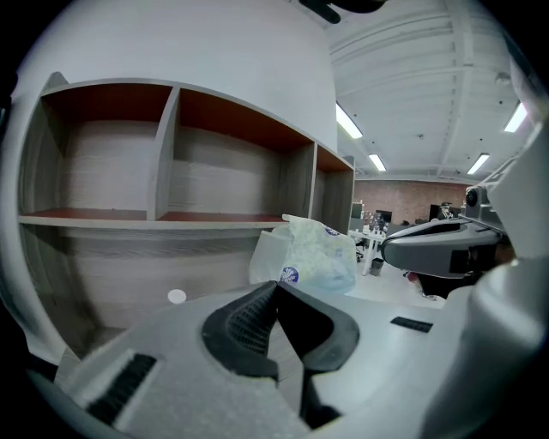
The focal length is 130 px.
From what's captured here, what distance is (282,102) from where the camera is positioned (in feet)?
1.18

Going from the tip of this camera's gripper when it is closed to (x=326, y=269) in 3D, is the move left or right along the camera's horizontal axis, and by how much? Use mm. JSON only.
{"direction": "right", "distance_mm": 49}

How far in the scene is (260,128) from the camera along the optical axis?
0.25 metres

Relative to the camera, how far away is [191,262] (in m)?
0.28

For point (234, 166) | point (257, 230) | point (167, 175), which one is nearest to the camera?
point (167, 175)

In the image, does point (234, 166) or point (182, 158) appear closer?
point (182, 158)

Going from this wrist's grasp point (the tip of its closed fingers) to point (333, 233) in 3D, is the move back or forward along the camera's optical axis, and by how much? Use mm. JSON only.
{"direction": "forward", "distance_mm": 40}

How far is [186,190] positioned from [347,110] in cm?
273.0

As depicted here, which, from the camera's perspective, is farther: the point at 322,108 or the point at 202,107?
the point at 322,108

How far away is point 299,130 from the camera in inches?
10.02

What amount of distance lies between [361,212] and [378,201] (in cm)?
283.3

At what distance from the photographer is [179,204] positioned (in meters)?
0.25

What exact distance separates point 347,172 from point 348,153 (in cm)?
374.1

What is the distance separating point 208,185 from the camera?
0.933ft

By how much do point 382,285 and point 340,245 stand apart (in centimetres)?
261.2

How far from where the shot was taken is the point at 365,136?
2.29m

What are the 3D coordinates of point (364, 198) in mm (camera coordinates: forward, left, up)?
(4348, -3370, 792)

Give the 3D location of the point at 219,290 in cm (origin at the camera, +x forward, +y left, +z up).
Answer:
(33.3, 16.3, -20.7)

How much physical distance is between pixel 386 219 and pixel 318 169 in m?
4.60

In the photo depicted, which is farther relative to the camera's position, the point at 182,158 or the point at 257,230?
the point at 257,230

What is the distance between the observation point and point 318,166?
47.0cm

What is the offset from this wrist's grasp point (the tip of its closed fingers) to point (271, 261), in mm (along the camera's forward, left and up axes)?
(8, 12, 14)

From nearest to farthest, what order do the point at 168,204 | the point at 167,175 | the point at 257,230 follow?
1. the point at 167,175
2. the point at 168,204
3. the point at 257,230

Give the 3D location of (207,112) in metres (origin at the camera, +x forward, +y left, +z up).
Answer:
(0.188, 0.129, 0.203)

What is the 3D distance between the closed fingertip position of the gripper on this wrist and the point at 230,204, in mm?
262

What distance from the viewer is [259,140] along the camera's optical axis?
309mm

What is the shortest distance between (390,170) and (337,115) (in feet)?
12.65
